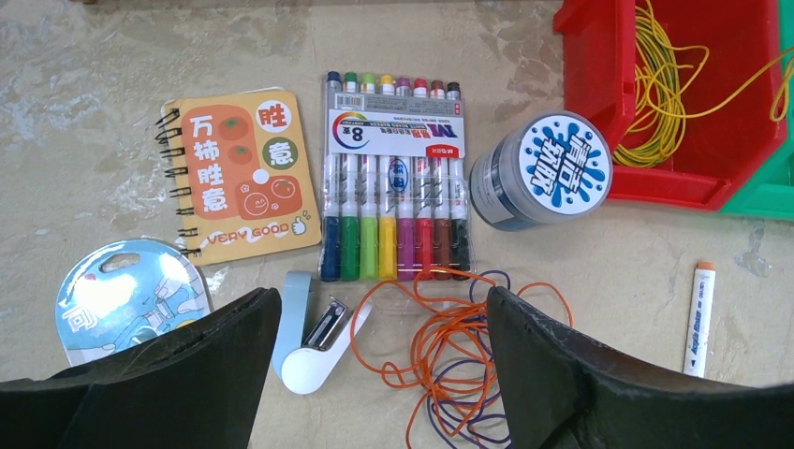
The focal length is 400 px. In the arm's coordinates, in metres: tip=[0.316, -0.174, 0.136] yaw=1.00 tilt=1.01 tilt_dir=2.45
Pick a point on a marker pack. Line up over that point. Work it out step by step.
Marker pack: pixel (395, 194)
Spot straight below the gripper: (354, 296)
Gap right in the image ~ 0.025 m
Gap up in the image ~ 0.067 m
Image right, in the arm's axes = (cos(yaw), sin(yaw)) = (cos(1.00), sin(1.00)) = (0.540, 0.841)
Image up, in the arm's axes = (-sin(yaw), cos(yaw)) = (-0.841, 0.540)
Move = gap right * image right + gap up * image up = 0.025 * (0.540, 0.841) + 0.067 * (-0.841, 0.540) = (-0.043, 0.057) m
Target = tip + move = (0.316, -0.174) + (-0.043, 0.057) = (0.273, -0.117) m
Length of the move = sqrt((-0.043)**2 + 0.057**2) = 0.071 m
Lined up to begin with (within 0.02 m)? 0.071 >= 0.02, so no
